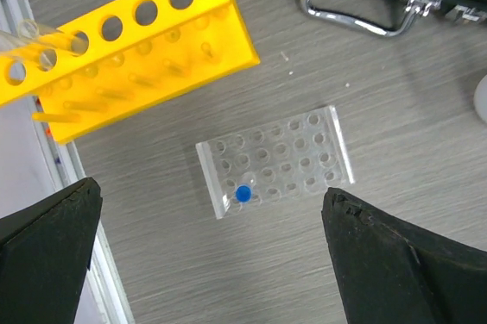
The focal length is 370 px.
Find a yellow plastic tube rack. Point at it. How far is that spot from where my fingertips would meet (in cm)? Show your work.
Where the fingertips would meet: at (210, 192), depth ≈ 14.9 cm
Yellow plastic tube rack: at (141, 65), depth ≈ 38.2 cm
Ahead = object depth - fingertip depth = 38.2 - 14.9 = 23.3 cm
Right of the fingertips ≈ -7.6 cm
Down from the fingertips ≈ -10.1 cm
Straight-line distance = sqrt(ahead^2 + right^2 + down^2) = sqrt(23.3^2 + (-7.6)^2 + (-10.1)^2) = 26.5 cm
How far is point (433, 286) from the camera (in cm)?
7.4
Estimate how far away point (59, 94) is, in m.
0.399
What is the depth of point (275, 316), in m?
0.386
